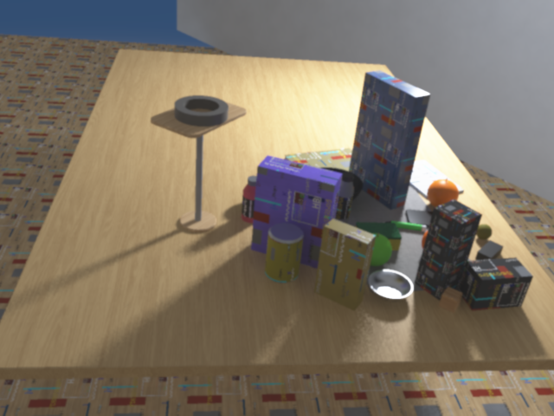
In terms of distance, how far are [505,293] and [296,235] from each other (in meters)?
0.46

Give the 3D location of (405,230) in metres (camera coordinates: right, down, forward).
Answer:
(0.323, 0.058, 1.476)

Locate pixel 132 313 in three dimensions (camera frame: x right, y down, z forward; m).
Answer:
(-0.279, 0.202, 1.141)

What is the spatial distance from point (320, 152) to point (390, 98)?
0.38 m

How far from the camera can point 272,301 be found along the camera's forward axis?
1.21m

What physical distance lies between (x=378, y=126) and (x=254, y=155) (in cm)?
41.4

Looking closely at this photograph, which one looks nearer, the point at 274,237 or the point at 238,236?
the point at 274,237

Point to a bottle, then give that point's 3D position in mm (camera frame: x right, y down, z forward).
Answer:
(344, 198), at (166, -24, 1436)

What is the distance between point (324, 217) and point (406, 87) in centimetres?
43.2

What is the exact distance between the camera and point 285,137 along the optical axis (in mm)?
1893

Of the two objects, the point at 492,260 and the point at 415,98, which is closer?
the point at 492,260

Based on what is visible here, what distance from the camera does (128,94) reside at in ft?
6.85

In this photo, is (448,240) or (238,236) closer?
(448,240)

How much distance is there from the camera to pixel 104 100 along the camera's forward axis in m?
2.02

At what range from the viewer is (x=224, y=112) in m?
1.25

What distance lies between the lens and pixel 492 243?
1.42m

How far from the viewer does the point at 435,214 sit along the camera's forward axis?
3.919 ft

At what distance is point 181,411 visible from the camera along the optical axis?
207.8 centimetres

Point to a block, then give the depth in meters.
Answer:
(450, 299), 1.212 meters

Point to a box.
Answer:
(344, 263)
